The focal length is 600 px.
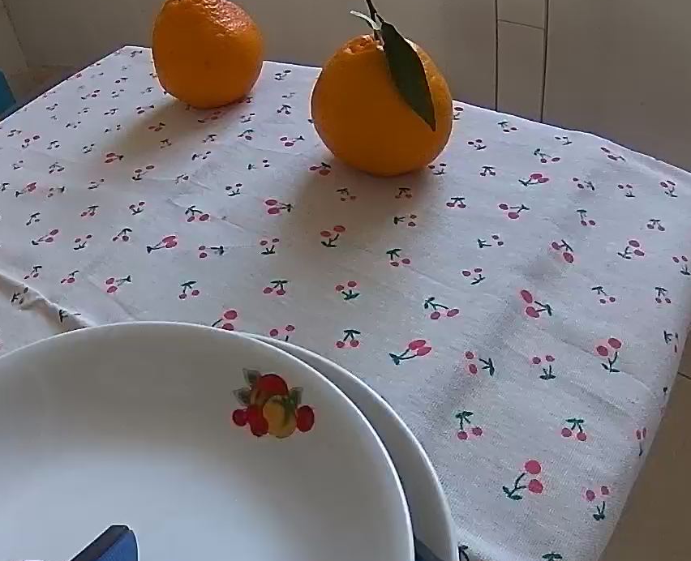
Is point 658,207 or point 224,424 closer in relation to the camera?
point 224,424

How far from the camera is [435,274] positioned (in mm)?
288

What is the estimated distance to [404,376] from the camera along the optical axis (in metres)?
0.24

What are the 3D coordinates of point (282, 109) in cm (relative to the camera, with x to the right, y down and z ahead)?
(-4.2, -12.4, 42.2)

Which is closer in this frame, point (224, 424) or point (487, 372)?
point (224, 424)

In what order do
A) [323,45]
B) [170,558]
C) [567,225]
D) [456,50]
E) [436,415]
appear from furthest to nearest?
[323,45], [456,50], [567,225], [436,415], [170,558]

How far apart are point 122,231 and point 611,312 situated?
261 mm

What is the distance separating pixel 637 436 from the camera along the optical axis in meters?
0.22

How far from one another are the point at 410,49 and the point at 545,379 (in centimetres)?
17.0

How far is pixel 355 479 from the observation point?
0.14m

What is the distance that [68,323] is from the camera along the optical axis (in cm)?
27.8

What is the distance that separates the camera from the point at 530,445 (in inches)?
8.47

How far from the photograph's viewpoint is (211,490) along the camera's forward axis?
0.514 ft

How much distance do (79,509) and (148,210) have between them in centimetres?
22.5

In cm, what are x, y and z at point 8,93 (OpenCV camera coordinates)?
(-97.9, -61.7, 157.4)

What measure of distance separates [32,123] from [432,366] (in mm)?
431

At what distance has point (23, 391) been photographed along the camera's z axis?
169 mm

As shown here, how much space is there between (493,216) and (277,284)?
12.2cm

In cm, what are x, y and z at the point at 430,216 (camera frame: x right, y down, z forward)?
(4.5, -3.5, 32.1)

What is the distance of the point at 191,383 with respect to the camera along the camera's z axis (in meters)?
0.17

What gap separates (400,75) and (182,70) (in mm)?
189

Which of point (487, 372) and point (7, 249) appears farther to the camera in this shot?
point (7, 249)

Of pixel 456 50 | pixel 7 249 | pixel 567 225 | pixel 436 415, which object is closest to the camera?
pixel 436 415
